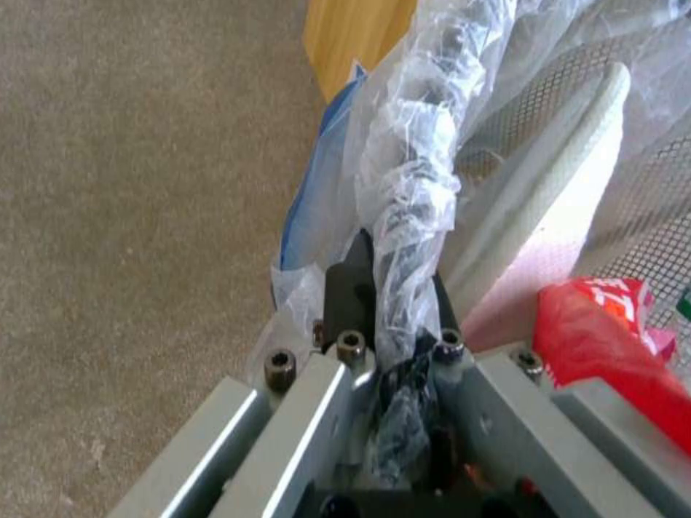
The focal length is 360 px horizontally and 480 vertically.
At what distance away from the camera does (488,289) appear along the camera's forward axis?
5.31 inches

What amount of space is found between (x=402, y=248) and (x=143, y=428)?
390mm

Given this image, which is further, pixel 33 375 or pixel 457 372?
pixel 33 375

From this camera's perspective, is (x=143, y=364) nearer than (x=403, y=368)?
No

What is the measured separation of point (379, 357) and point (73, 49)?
615 millimetres

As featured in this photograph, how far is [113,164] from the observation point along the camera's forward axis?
463 millimetres

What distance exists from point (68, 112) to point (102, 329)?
9.40 inches

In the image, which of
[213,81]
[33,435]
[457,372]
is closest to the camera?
[457,372]

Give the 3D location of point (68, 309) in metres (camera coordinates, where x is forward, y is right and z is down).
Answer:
(0.392, -0.311, 0.043)

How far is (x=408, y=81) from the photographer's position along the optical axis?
4.19 inches

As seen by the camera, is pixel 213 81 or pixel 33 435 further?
pixel 213 81

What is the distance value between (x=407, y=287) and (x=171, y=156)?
1.595 ft

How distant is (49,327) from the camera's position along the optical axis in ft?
1.250

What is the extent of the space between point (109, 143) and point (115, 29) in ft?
0.529

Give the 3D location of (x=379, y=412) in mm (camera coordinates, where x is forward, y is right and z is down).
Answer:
(101, 10, 33)

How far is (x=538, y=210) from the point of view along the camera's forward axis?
0.129m

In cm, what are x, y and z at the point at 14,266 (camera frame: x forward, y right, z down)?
(38.9, -36.9, 0.7)

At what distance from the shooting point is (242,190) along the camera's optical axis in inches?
20.20

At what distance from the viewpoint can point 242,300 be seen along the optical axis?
46.0 cm

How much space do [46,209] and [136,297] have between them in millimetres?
135

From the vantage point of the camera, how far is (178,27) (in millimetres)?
568

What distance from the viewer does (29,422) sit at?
35.0cm

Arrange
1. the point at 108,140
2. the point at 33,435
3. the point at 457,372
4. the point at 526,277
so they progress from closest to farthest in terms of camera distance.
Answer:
1. the point at 457,372
2. the point at 526,277
3. the point at 33,435
4. the point at 108,140
